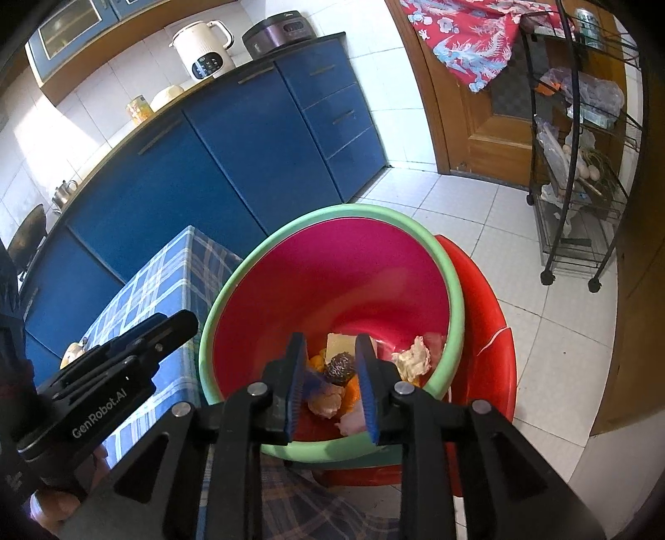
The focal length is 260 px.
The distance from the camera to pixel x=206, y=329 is 23.2 cm.
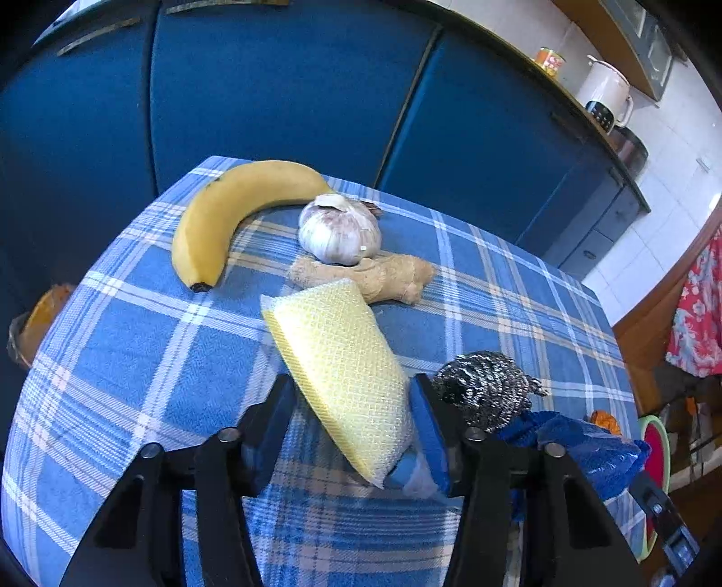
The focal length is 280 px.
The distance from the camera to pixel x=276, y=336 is 11.1 cm.
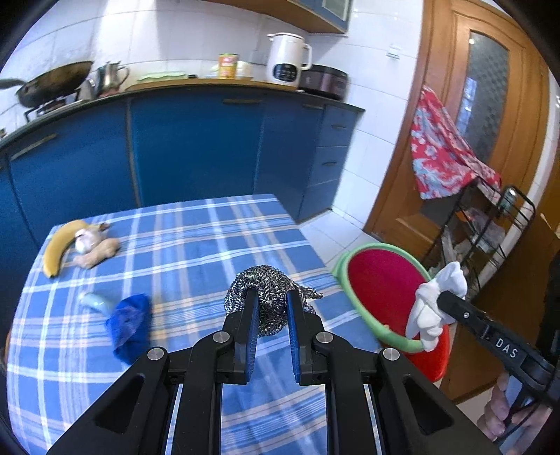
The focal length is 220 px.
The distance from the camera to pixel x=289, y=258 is 33.8 cm.
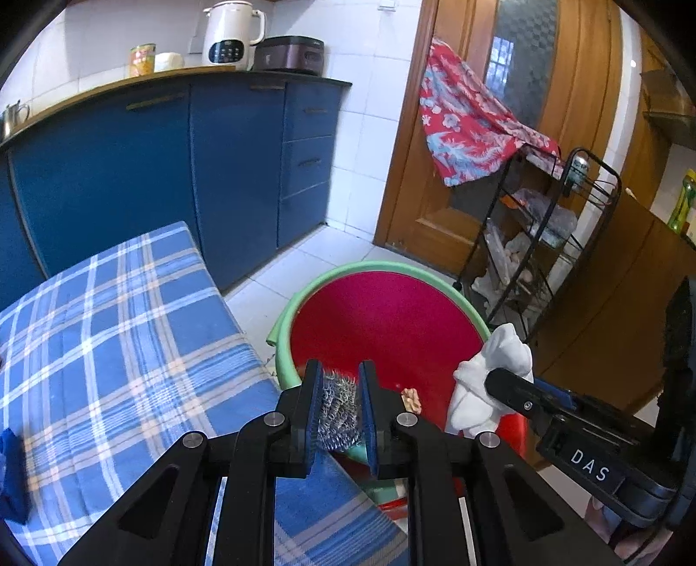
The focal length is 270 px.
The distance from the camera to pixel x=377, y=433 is 7.2 cm.
